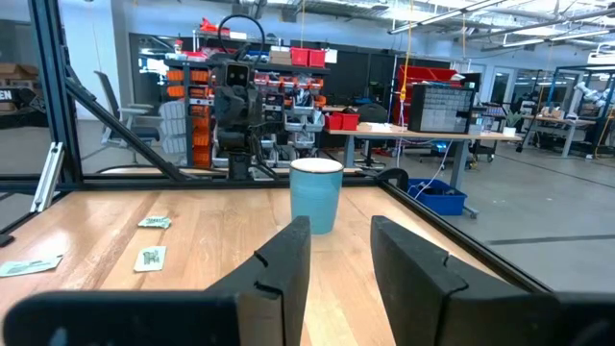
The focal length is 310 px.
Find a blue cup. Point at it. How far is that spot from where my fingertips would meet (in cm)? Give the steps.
Where the fingertips would meet: at (338, 227), depth ≈ 10.9 cm
Blue cup: at (317, 173), depth ≈ 49.7 cm
Ahead = object depth − fingertip depth = 49.7 − 10.9 = 38.8 cm
Right of the fingertips ≈ 0.4 cm
Down from the fingertips ≈ -2.0 cm
Straight-line distance = √(ahead² + right² + down²) = √(38.8² + 0.4² + (-2.0)²) = 38.9 cm
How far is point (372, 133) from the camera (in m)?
2.397
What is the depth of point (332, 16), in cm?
477.7
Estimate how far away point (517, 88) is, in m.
5.040
